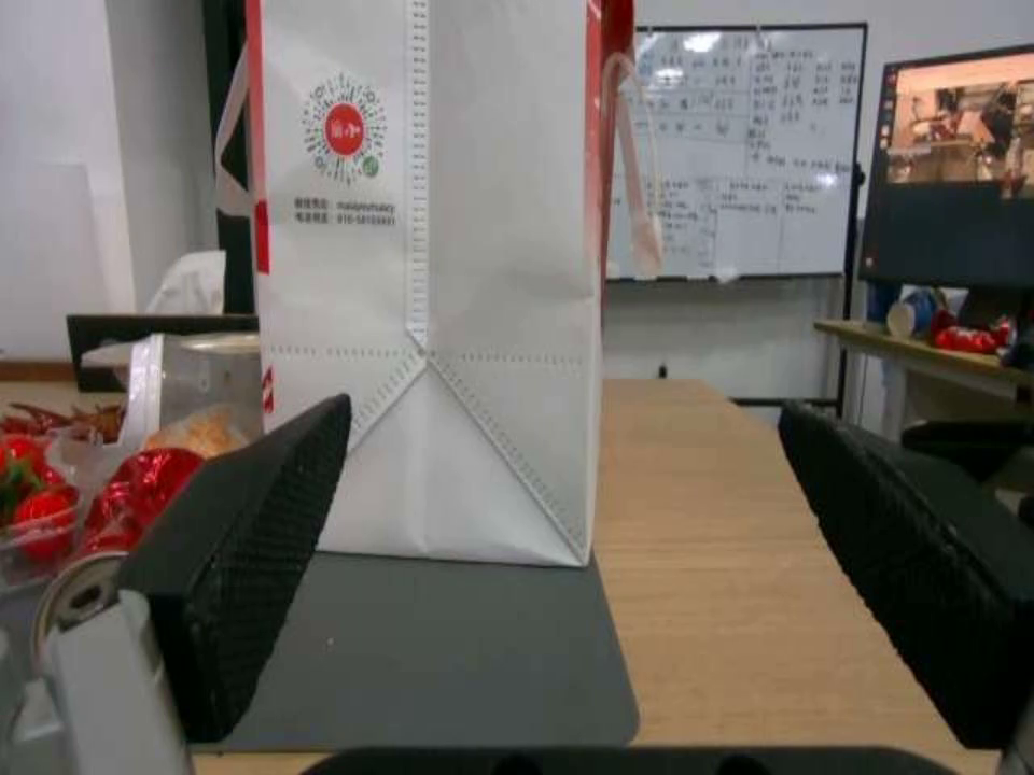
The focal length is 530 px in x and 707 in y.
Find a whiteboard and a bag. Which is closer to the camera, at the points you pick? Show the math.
Whiteboard: at (752, 106), depth: about 244.0 cm
Bag: at (432, 138), depth: about 29.1 cm
Depths: 29.1 < 244.0
Answer: bag
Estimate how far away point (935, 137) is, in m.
1.047
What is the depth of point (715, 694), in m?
0.230
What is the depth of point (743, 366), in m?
2.957
